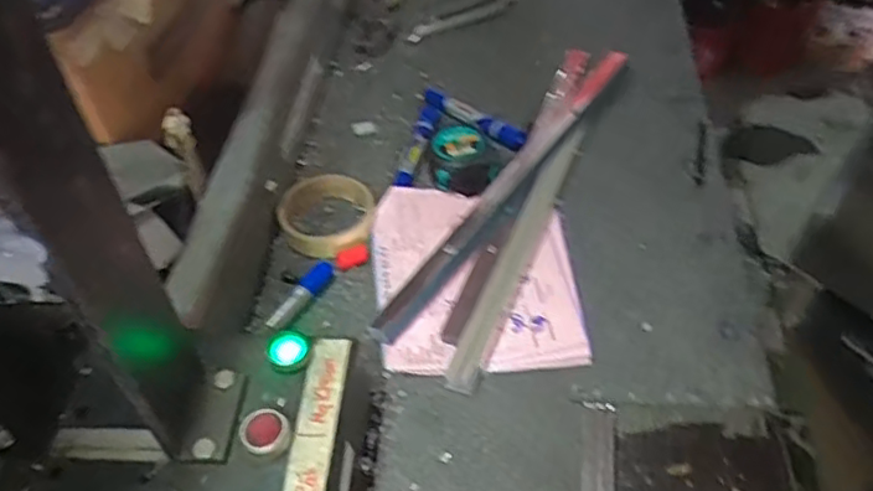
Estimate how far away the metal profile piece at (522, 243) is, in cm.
63.9
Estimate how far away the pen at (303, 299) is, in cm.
61.1
